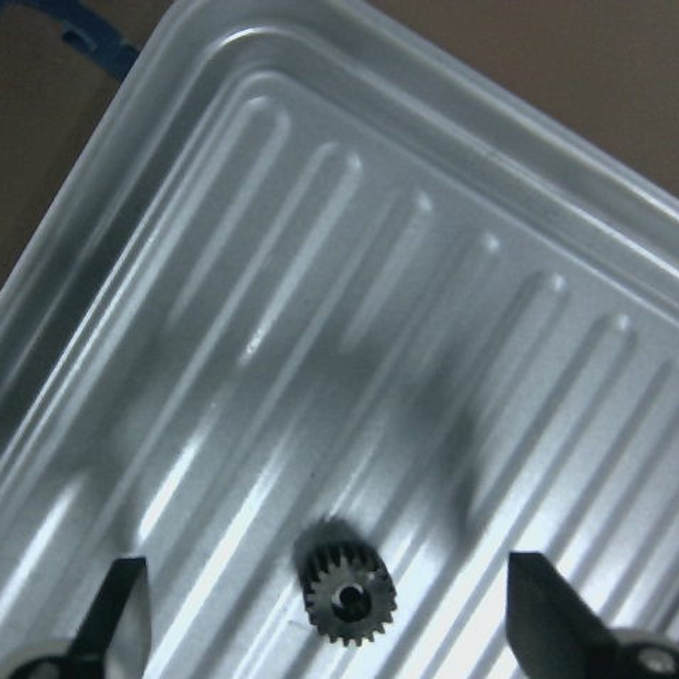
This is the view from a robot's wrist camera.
What's the minimum gripper opening that fits around the gear?
0.9 inches.

